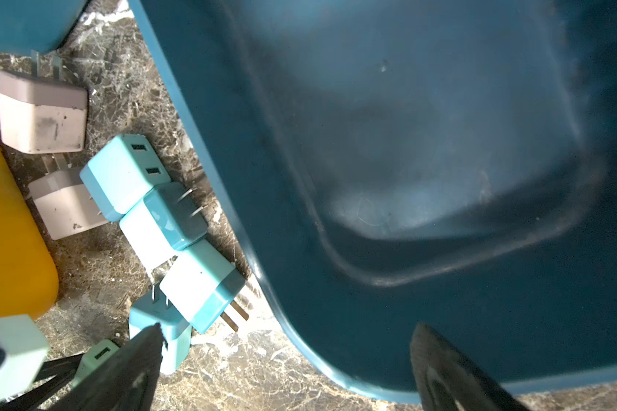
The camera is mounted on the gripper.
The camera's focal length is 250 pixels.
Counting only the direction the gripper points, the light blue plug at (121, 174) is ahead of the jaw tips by 87 mm.
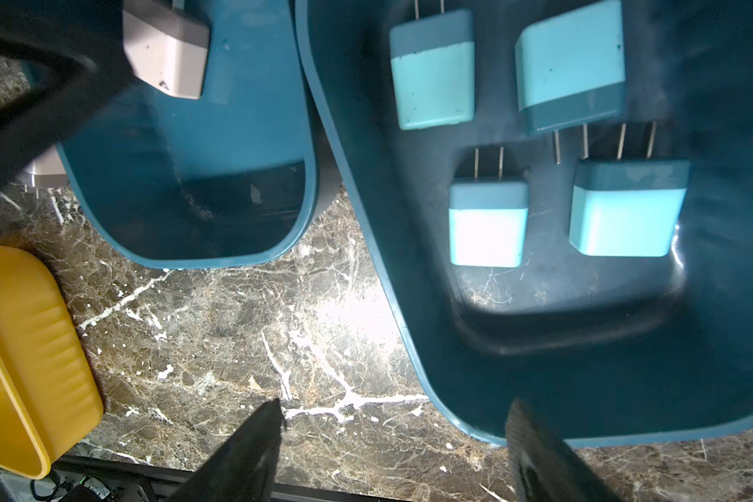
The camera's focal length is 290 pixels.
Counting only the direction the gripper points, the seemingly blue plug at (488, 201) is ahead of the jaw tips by 90 mm.
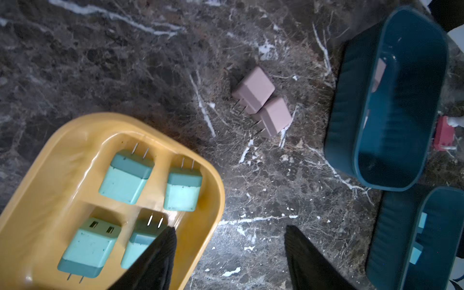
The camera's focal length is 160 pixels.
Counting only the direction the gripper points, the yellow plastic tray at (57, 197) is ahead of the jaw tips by 68 mm.
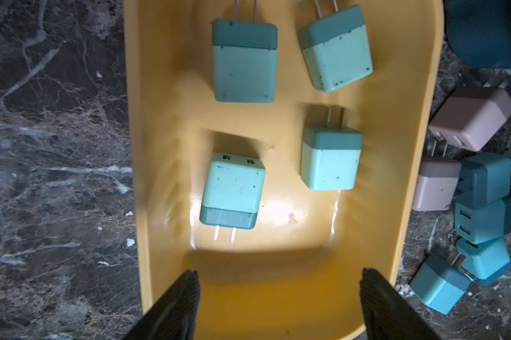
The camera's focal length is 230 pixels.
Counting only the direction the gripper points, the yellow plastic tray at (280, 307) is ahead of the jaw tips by 52 mm.
